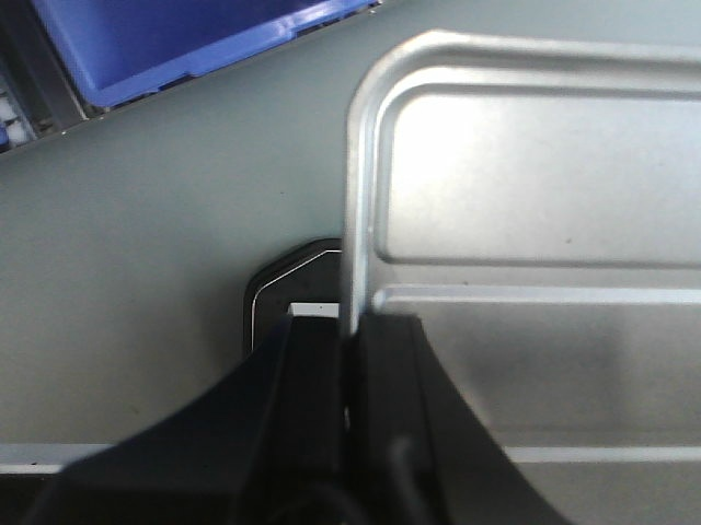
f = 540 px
Query: The silver tray at pixel (526, 165) from point (261, 141), distance? A rough figure will do. Spell it out.
Result: eighty-two centimetres
Query: What's the spatial distance between point (648, 310) and point (556, 329)? A rough figure will do. Spell it out.
Result: three centimetres
Query: Estimate depth: the silver tray at pixel (526, 165). A rough figure will do. Spell it out.
Result: fourteen centimetres
Query: Of point (261, 141) and point (556, 329), which one is farther from the camera?
Result: point (261, 141)
Query: What's the range from the camera to point (506, 211)? A rough figure will do. Spell it out.
Result: fourteen centimetres
Query: Please tell me whether point (648, 310) or point (457, 164) is farther from the camera.
Result: point (648, 310)
Query: Guess how far point (411, 123) is from the lens. A rough figure will do. Spell it out.
Result: thirteen centimetres
Query: Point (506, 211) is how far from point (411, 123)? A rough figure will do. Spell it out.
Result: four centimetres
